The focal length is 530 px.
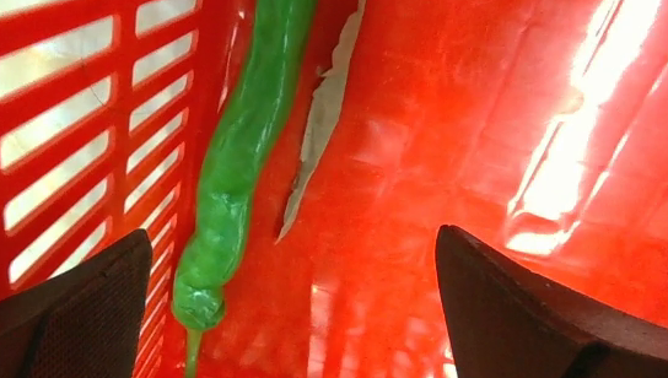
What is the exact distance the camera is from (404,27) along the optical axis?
0.178 meters

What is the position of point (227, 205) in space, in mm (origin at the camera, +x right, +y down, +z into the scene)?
(-40, 6, 195)

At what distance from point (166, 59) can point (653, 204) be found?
18.2 cm

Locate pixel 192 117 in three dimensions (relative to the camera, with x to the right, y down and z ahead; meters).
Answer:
(-0.052, -0.026, 0.189)

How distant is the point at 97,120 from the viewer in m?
0.123

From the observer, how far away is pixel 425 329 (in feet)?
0.811

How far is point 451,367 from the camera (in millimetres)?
258

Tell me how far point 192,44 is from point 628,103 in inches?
5.88

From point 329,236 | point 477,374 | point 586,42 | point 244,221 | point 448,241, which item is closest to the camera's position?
point 477,374

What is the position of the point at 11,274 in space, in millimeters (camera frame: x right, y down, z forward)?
(-68, 18, 107)

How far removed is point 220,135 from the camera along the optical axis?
183 millimetres

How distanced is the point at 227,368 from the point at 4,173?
0.201 meters

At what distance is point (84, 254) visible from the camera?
0.138 metres

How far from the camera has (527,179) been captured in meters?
0.205

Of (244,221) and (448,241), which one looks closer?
(448,241)

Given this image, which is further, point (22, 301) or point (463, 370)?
point (463, 370)

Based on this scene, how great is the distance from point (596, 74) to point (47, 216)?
0.565 ft

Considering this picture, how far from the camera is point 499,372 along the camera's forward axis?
0.105m

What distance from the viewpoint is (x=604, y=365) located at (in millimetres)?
71

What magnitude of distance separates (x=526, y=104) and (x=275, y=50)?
3.53 inches

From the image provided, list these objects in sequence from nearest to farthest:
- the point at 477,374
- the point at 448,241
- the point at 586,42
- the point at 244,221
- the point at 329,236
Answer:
the point at 477,374 < the point at 448,241 < the point at 586,42 < the point at 244,221 < the point at 329,236

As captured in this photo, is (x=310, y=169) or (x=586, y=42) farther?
(x=310, y=169)

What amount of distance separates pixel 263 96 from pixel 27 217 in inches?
3.43
